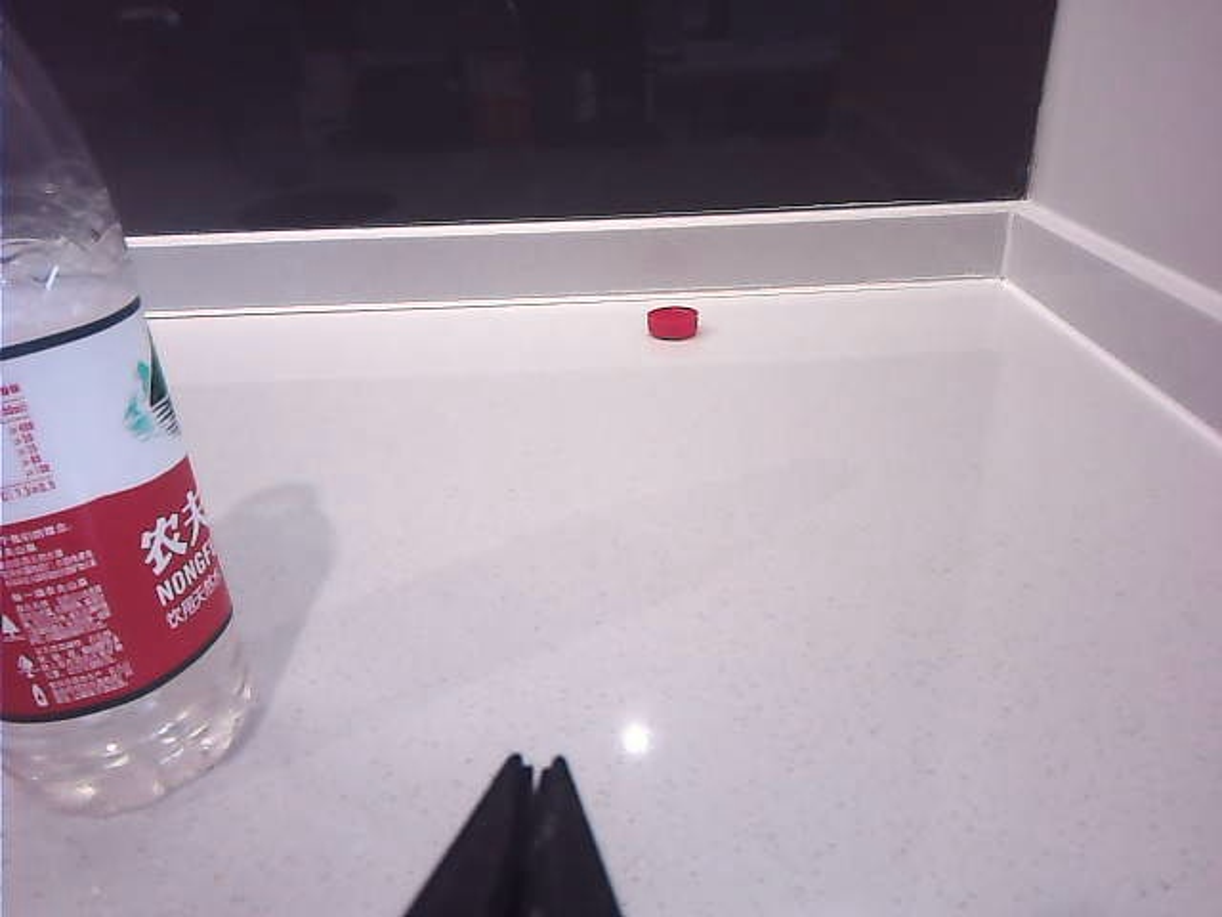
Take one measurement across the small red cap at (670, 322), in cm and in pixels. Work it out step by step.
Physical size ≈ 3.0 cm
Endpoints: (648, 322), (695, 322)
Apparent size = 695 - 648 = 47 px
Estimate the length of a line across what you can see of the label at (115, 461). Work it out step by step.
Physical size ≈ 9.5 cm
Endpoints: (115, 314), (115, 703)
Apparent size = 703 - 314 = 389 px
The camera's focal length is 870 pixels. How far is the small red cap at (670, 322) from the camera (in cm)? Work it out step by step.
Distance = focal length × physical size / apparent size = 870 × 3.0 / 47 = 55.5 cm
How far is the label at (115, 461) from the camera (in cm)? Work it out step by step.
Distance = focal length × physical size / apparent size = 870 × 9.5 / 389 = 21.2 cm
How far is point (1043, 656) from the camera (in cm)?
27.3
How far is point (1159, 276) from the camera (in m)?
0.463
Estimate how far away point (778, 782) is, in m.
0.232
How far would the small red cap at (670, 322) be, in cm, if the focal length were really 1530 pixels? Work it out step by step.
Distance = focal length × physical size / apparent size = 1530 × 3.0 / 47 = 97.7 cm
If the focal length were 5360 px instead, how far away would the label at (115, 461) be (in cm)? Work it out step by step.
Distance = focal length × physical size / apparent size = 5360 × 9.5 / 389 = 130.9 cm
